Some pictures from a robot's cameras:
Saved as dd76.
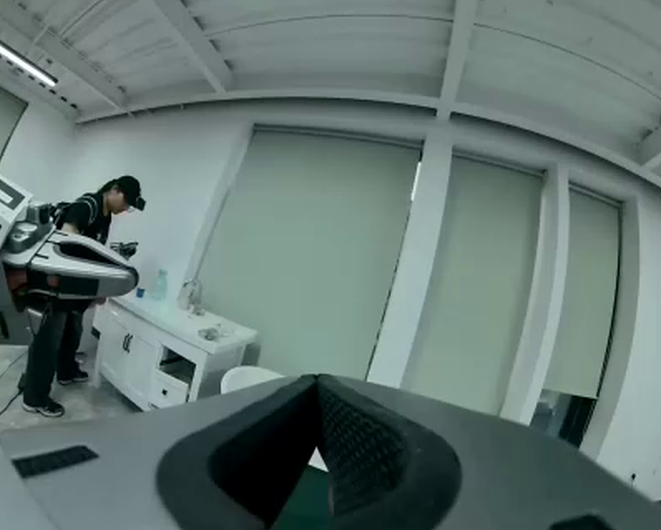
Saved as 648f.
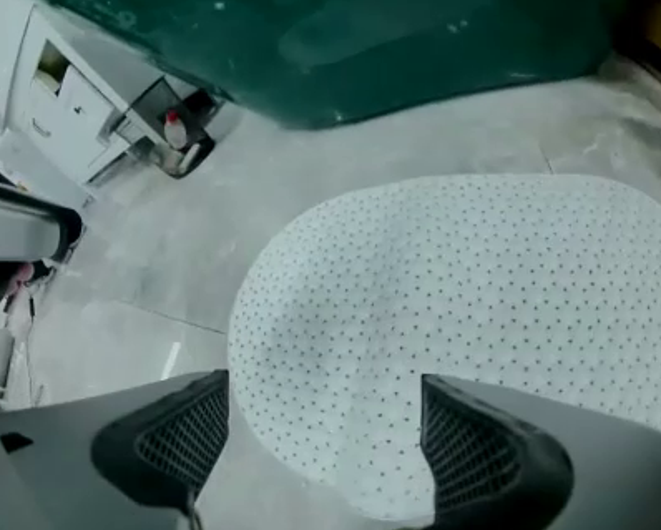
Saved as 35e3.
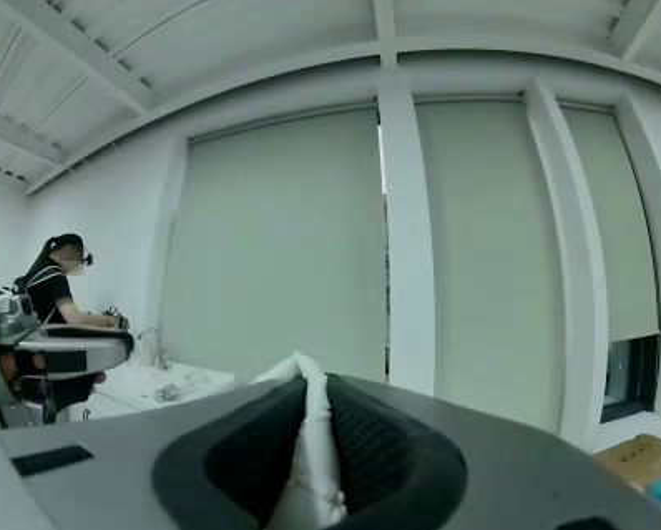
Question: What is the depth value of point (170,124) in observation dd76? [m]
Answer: 2.20

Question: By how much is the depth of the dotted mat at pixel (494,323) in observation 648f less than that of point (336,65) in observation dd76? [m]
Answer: 1.36

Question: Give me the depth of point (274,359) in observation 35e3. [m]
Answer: 1.34

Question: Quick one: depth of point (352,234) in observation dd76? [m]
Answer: 1.80

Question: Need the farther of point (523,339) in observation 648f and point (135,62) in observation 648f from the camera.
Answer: point (135,62) in observation 648f

